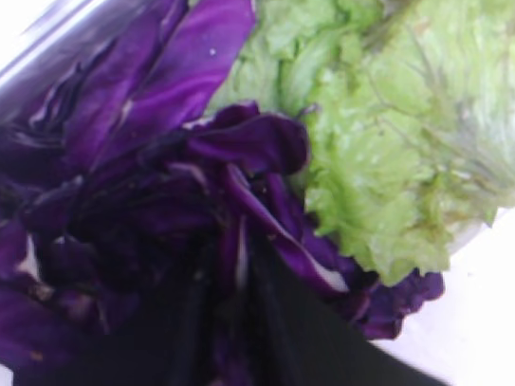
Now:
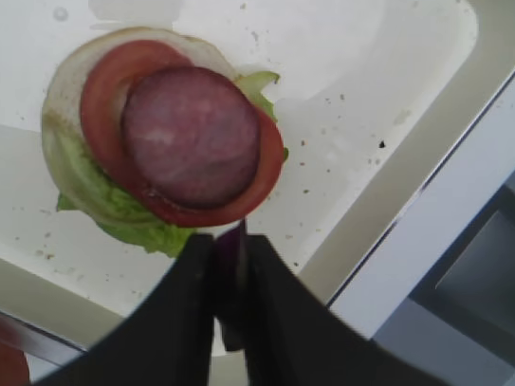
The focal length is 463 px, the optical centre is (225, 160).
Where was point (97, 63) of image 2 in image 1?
out of view
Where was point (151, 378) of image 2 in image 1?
on the gripper
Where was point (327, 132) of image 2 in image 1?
out of view
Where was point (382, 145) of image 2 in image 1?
out of view
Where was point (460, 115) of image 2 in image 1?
out of view
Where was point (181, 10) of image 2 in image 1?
out of view
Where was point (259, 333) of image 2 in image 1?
on the gripper
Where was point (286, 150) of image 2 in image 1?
out of view
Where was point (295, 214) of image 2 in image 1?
out of view
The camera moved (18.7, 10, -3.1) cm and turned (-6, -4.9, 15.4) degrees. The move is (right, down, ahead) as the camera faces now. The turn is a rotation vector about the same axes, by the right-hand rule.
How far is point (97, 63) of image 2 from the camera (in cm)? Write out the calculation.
Match in image 1: out of view, so can't triangulate
Depth ≈ 19.0 cm
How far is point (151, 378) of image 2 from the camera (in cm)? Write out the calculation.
Match in image 1: it moves with the camera, so can't triangulate
Depth ≈ 5.9 cm
